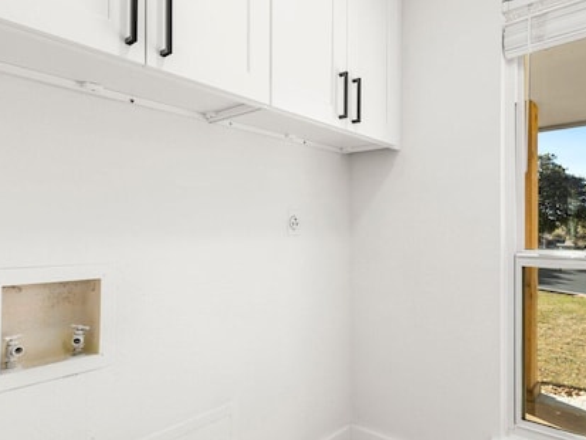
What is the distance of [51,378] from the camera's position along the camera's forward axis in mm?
1188

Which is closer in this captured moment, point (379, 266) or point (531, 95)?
point (531, 95)

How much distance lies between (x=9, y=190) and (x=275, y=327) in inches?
39.5

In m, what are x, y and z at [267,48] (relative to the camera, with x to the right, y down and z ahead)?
(-0.07, -0.51, 1.30)

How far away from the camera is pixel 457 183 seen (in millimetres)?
1692

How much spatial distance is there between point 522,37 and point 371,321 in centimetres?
136

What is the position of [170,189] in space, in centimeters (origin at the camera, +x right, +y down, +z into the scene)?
(-38, -10, 143)

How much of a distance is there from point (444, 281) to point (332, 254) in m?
0.53

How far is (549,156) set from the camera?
1532 mm

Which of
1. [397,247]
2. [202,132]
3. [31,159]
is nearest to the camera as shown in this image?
[31,159]

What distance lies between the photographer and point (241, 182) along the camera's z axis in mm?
1623

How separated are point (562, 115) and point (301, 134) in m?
1.01

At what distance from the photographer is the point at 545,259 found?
1483 millimetres

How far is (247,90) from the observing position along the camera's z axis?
124 centimetres

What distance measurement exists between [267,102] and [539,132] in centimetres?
106

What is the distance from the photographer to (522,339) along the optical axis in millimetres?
1570

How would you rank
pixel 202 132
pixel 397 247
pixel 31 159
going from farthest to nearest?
pixel 397 247
pixel 202 132
pixel 31 159

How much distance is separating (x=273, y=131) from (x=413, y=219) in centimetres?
72

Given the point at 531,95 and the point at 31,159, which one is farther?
the point at 531,95

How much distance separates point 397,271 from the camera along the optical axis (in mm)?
1898

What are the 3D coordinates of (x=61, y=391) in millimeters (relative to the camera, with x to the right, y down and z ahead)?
(-609, 459, 1205)

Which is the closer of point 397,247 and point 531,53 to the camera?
point 531,53

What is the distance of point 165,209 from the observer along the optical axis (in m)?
1.41
